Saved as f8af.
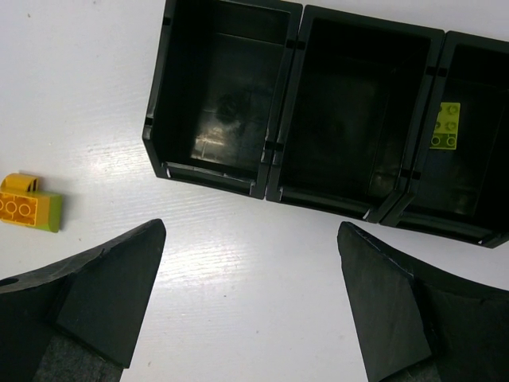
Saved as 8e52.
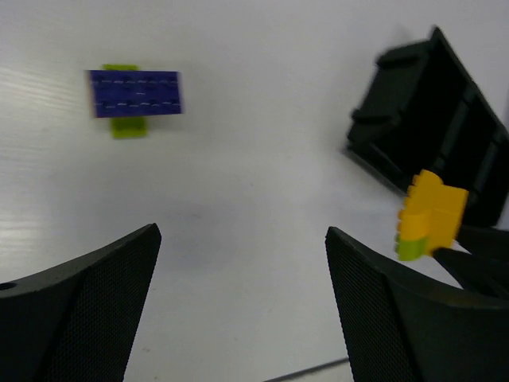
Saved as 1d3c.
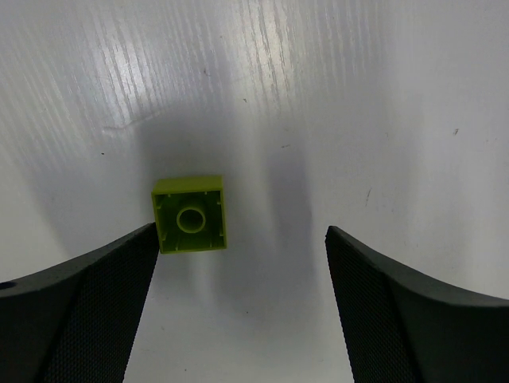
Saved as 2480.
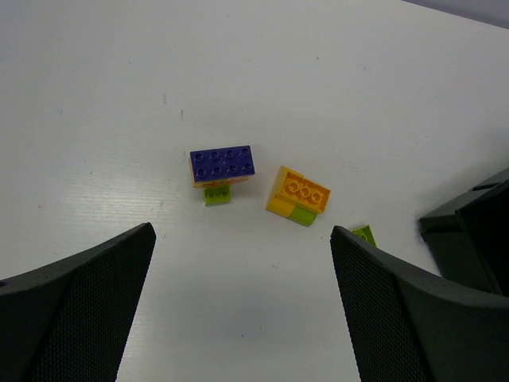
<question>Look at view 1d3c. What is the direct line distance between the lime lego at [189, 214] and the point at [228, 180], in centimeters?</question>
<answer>~2.7 centimetres.</answer>
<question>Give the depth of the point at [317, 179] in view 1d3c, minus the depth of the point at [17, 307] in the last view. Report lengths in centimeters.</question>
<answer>9.6 centimetres.</answer>
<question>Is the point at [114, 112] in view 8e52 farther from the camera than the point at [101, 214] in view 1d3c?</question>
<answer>Yes.</answer>
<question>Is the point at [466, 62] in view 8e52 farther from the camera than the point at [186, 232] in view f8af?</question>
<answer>Yes.</answer>
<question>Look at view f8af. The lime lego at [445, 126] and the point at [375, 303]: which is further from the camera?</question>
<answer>The lime lego at [445, 126].</answer>
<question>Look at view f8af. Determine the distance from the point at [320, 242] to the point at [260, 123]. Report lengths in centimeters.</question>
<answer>~15.2 centimetres.</answer>
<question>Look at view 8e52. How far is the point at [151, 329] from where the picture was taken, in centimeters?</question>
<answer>~34.5 centimetres.</answer>
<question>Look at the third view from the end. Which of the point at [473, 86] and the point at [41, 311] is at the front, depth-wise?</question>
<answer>The point at [41, 311].</answer>
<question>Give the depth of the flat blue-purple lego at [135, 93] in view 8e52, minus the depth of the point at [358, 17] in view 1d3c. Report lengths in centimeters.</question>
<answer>8.1 centimetres.</answer>
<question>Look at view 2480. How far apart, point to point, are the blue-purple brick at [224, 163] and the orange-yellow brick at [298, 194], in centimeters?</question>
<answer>~11.4 centimetres.</answer>
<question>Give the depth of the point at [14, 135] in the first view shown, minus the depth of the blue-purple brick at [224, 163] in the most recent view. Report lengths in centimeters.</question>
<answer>5.6 centimetres.</answer>
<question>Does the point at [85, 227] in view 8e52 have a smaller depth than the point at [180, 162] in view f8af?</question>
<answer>Yes.</answer>
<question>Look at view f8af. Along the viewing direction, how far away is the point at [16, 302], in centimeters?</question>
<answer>~6.2 centimetres.</answer>
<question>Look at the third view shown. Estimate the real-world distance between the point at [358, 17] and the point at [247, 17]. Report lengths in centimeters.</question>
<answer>~4.9 centimetres.</answer>
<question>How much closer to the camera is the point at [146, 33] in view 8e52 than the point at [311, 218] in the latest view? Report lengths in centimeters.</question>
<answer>11.3 centimetres.</answer>
